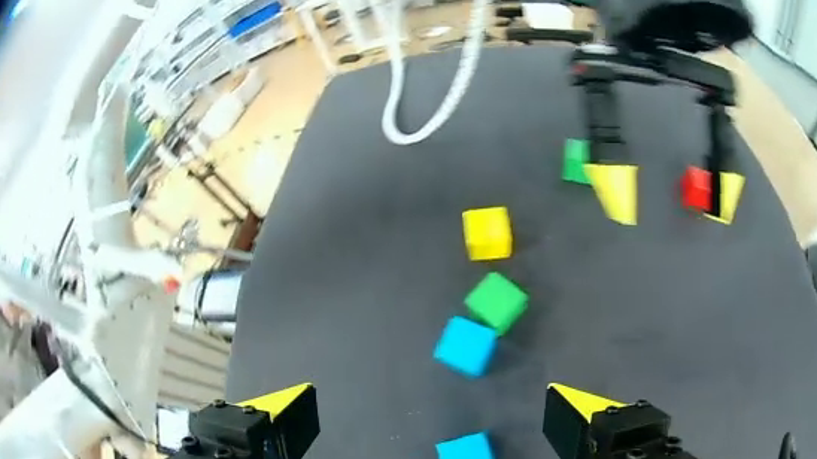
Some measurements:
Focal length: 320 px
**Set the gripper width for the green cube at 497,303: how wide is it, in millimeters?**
My estimate is 35 mm.

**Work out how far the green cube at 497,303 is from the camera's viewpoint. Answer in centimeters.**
Its depth is about 20.9 cm.

